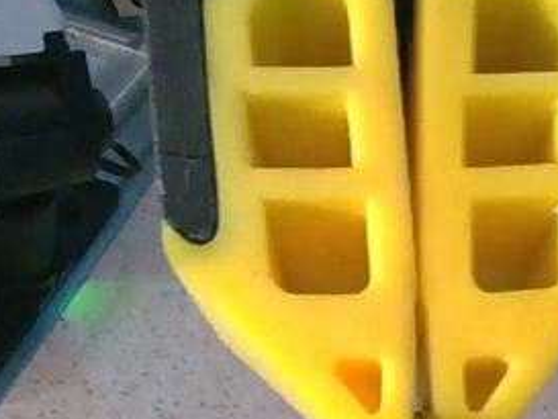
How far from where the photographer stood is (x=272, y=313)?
0.273 feet

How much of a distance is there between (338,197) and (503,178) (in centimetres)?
1.8

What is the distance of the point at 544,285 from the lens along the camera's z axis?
0.281ft

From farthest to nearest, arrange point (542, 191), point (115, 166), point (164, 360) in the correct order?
point (115, 166) > point (164, 360) > point (542, 191)

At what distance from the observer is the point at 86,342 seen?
0.466m

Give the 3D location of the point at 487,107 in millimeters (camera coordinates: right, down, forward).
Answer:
(22, -11, 84)

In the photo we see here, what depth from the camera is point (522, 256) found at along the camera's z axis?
0.089 m

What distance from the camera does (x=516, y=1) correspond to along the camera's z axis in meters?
0.086

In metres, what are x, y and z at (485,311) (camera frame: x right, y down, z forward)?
(0.021, 0.011, 0.081)

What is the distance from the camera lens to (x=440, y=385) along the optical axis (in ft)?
0.266

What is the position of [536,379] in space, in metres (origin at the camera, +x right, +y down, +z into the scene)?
(0.027, 0.018, 0.081)

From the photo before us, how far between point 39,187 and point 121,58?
0.323 metres

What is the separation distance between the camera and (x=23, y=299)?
47.1cm

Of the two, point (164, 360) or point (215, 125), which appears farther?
point (164, 360)

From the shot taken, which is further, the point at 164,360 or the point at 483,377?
the point at 164,360

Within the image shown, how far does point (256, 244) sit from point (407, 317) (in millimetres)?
17

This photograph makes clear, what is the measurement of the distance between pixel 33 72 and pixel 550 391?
35.6 centimetres

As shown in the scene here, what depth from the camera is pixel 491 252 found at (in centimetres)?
8.8

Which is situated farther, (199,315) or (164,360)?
(199,315)

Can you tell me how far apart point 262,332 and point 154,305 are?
0.423m

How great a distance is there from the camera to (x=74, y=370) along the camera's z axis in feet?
1.476

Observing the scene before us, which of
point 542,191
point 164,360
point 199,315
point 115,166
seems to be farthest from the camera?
point 115,166
